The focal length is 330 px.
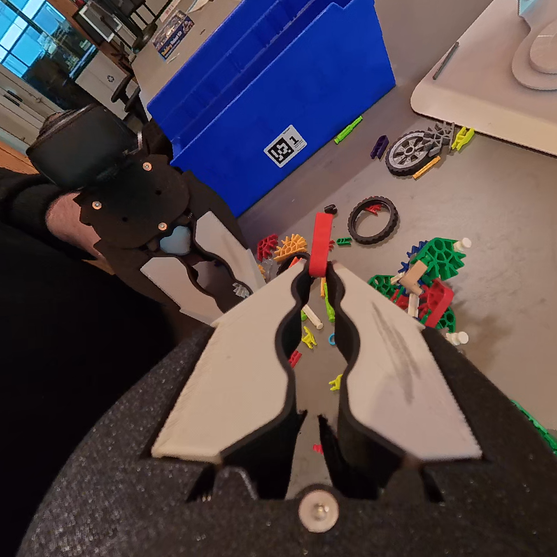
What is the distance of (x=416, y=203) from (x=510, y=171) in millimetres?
70

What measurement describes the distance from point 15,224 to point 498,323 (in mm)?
429

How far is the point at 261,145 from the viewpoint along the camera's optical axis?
0.365 meters

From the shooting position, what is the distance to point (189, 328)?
393 mm

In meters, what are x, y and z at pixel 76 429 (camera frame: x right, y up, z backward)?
(-0.151, -0.117, -0.269)

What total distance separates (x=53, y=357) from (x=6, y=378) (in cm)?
3.4

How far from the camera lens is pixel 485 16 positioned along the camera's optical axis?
1.000 feet

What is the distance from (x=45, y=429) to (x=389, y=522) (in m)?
0.284

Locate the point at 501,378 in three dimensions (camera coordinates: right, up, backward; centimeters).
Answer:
(13.0, -5.8, -17.3)

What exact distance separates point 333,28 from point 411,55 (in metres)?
0.115

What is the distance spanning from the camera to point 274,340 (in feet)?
0.297

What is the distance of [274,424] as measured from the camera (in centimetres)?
6.8

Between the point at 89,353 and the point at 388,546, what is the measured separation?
323mm

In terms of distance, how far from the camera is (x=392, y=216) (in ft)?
0.874

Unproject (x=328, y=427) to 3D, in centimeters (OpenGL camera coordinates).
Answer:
(3.7, -10.7, -22.8)

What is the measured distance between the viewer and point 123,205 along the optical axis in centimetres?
25.7

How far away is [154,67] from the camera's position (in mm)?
1895

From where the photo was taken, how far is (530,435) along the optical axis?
0.059m
